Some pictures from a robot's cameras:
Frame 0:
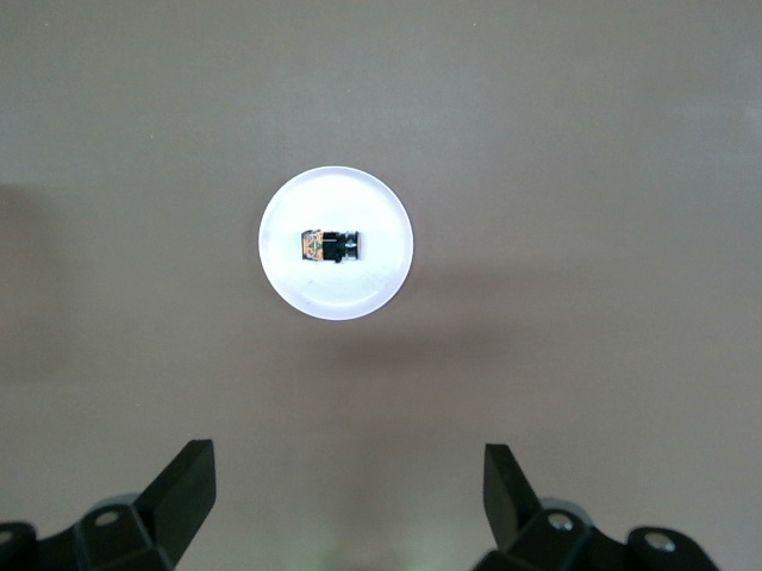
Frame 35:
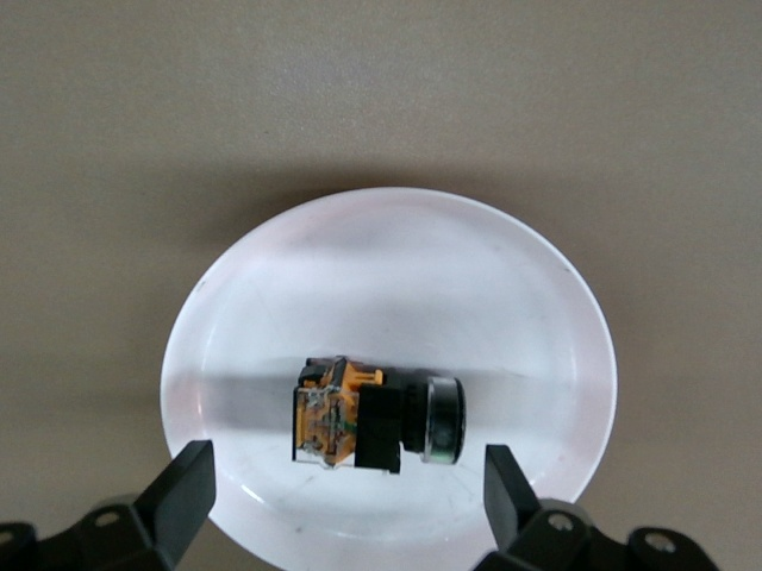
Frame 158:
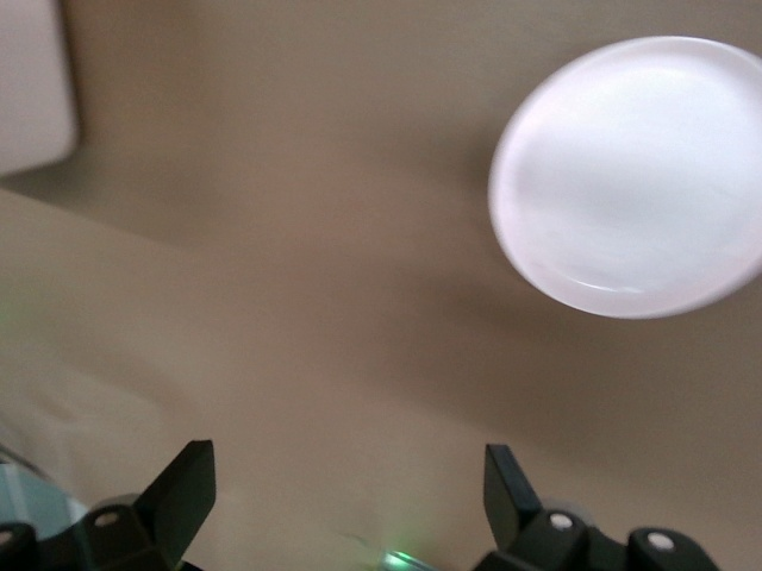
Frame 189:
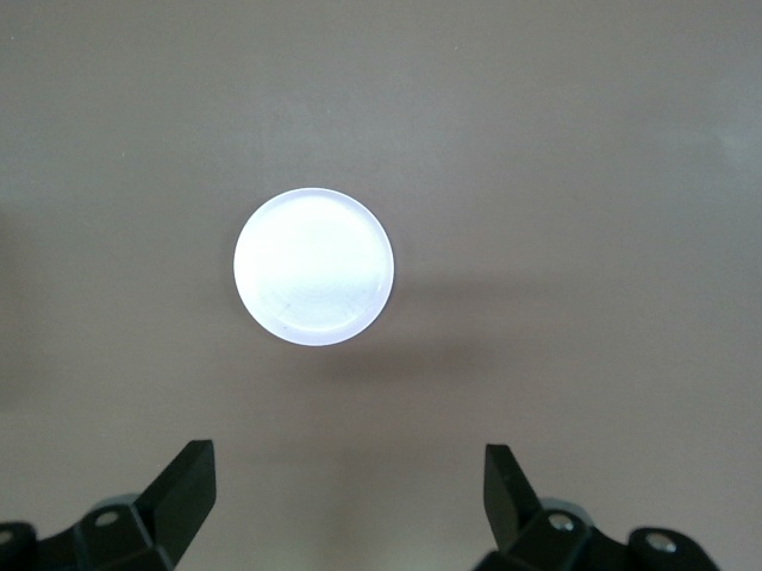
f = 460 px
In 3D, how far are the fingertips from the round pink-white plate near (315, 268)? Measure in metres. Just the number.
0.403
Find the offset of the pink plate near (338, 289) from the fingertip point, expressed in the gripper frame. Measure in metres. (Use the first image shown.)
left: 0.042, up: 0.008 and forward: 0.422
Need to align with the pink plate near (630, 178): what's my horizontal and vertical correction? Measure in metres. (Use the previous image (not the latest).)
right: 0.183 and up: 0.116
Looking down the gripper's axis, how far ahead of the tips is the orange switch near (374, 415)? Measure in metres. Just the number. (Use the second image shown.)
0.014
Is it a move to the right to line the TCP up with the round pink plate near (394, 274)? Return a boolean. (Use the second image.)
true
